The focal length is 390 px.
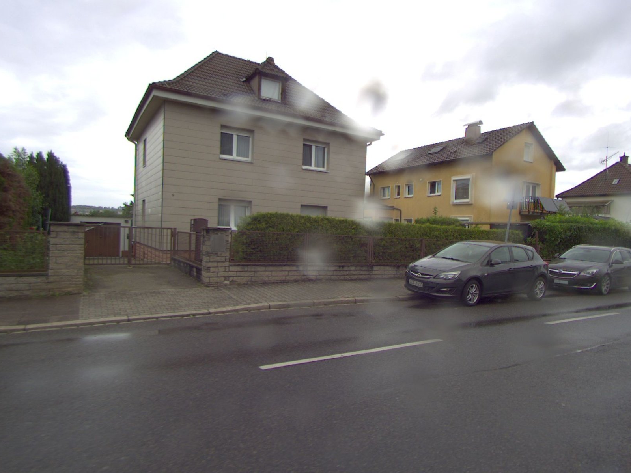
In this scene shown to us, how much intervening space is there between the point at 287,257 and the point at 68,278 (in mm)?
5585

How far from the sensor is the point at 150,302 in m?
7.63

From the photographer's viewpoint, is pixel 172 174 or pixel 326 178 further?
pixel 326 178

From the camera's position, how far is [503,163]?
26615 millimetres

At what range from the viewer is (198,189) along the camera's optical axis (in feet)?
49.9

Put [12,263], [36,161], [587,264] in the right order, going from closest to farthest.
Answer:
[12,263] → [587,264] → [36,161]

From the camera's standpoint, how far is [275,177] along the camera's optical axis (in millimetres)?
16923

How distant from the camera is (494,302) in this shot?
9577 millimetres

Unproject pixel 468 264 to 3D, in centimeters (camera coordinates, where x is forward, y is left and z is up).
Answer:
(943, -368, -66)

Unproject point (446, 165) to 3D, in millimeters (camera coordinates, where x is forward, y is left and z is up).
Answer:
(28850, -9642, 5021)

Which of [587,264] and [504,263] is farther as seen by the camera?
[587,264]

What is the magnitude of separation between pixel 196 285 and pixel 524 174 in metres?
26.7

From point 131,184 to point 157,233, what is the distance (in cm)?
959

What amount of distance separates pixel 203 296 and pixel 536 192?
2862 cm

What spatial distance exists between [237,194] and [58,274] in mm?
8722

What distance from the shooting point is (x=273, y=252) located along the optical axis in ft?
36.8

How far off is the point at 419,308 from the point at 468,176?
20.6 meters

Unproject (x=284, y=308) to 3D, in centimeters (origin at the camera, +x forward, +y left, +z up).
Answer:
(811, 65, -144)

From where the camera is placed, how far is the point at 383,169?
111 feet

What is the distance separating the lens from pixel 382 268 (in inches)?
495

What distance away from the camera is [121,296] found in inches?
319

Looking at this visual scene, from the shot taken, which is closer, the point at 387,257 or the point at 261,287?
the point at 261,287

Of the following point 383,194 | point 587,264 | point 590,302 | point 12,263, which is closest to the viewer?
point 12,263
